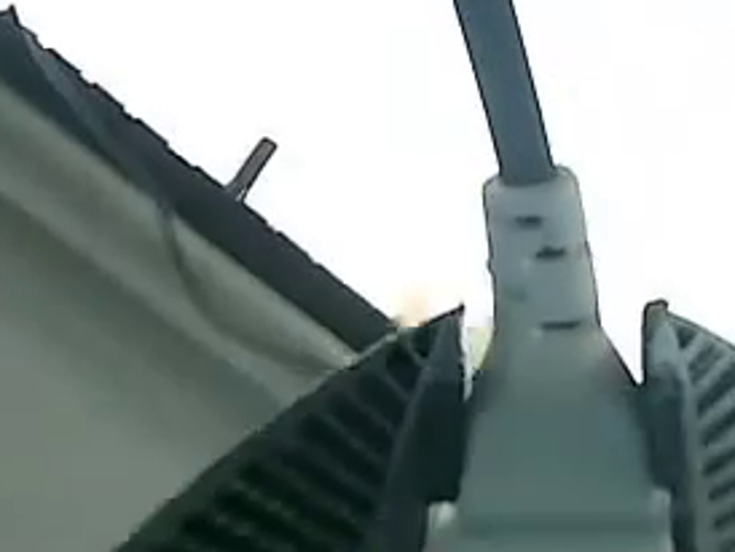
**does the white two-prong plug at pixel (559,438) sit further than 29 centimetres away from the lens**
No.

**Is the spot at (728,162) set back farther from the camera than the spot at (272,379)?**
Yes.

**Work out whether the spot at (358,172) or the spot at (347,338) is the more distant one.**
The spot at (358,172).

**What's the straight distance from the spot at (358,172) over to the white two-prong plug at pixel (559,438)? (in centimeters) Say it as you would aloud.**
Sixty-four centimetres.

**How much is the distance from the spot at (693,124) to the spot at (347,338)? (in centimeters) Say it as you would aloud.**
Thirty-nine centimetres.

